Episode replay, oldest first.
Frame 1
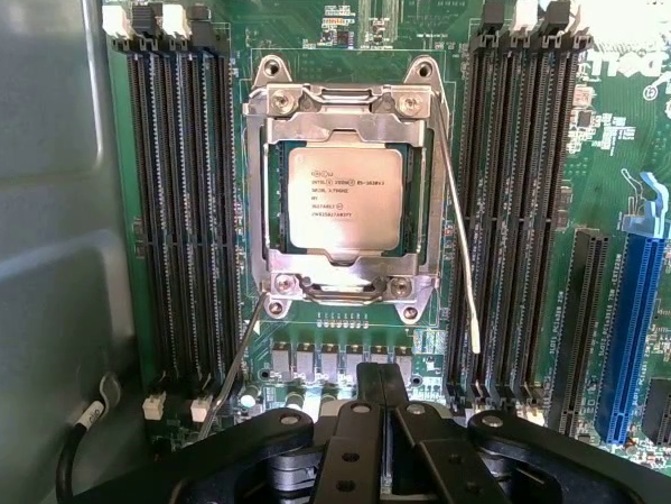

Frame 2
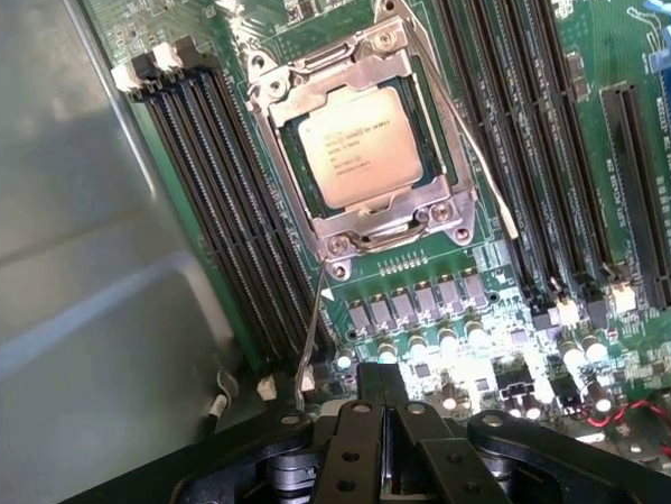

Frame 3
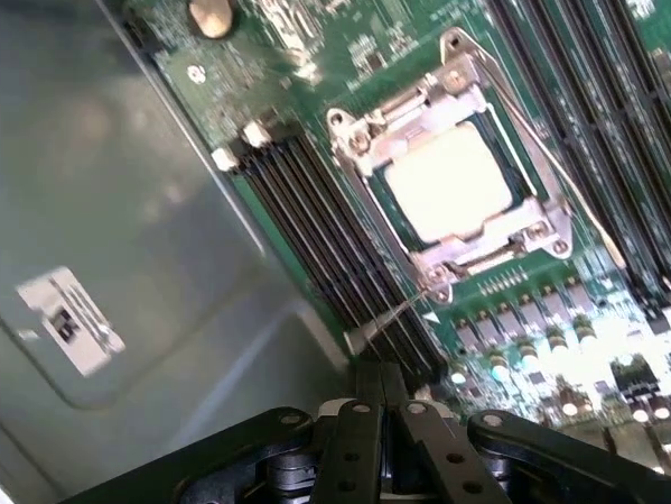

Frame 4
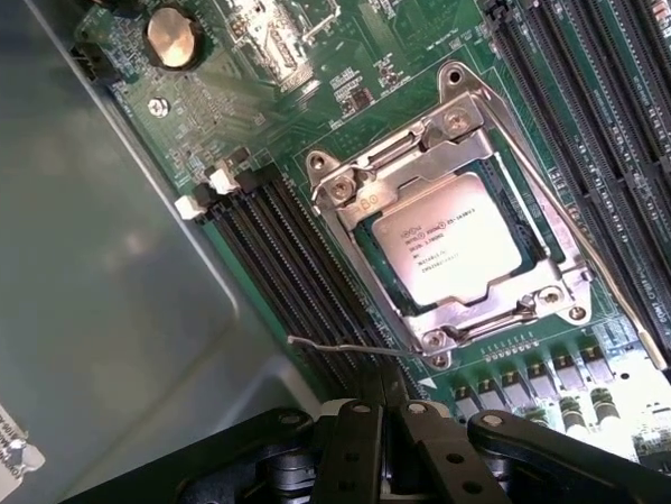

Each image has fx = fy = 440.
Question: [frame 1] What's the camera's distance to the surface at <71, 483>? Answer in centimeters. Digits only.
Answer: 15.5

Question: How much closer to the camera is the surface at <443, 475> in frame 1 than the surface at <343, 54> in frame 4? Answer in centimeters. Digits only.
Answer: 7.1

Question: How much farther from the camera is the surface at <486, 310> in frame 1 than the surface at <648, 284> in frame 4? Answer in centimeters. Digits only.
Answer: 3.3

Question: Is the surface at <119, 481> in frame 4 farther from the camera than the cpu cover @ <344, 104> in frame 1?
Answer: no

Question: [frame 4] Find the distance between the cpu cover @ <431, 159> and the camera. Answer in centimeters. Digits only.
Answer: 14.6

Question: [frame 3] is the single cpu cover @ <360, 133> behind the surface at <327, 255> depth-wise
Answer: no

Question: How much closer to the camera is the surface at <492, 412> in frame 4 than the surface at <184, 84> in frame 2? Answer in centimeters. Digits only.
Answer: 7.6

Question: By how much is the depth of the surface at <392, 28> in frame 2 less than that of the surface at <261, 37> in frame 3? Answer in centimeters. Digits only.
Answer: 2.5

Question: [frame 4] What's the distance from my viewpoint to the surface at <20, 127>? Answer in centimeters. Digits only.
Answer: 14.5

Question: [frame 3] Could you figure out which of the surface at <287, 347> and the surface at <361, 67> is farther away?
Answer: surface at <287, 347>

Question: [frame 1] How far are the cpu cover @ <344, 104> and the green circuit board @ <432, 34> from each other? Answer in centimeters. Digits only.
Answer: 4.0

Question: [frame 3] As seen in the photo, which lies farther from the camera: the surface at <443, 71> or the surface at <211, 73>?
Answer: surface at <211, 73>

